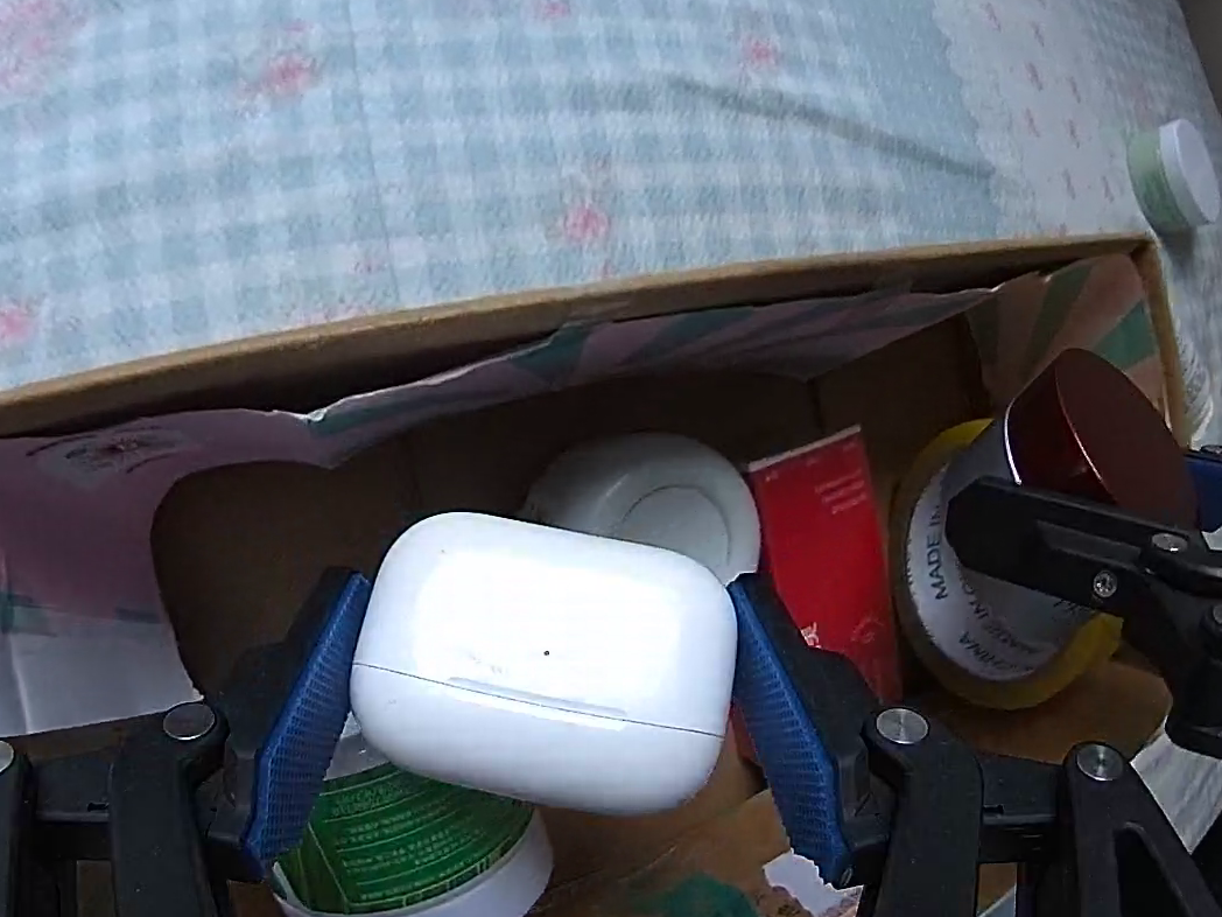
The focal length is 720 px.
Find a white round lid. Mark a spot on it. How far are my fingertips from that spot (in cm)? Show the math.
Where the fingertips would meet: pixel (548, 590), depth ≈ 13.1 cm
White round lid: pixel (648, 506), depth ≈ 16.1 cm
Ahead = object depth - fingertip depth = 16.1 - 13.1 = 3.0 cm
Right of the fingertips ≈ 2.3 cm
Down from the fingertips ≈ -1.1 cm
Straight-line distance = √(ahead² + right² + down²) = √(3.0² + 2.3² + (-1.1)²) = 3.9 cm
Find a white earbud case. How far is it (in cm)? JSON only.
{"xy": [543, 664], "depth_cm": 9.2}
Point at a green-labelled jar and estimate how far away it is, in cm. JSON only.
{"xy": [409, 868], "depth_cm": 11.5}
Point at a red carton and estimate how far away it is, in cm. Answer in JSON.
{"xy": [829, 553], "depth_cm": 18.1}
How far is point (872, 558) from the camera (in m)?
0.185
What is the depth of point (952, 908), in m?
0.044
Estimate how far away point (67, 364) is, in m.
0.163
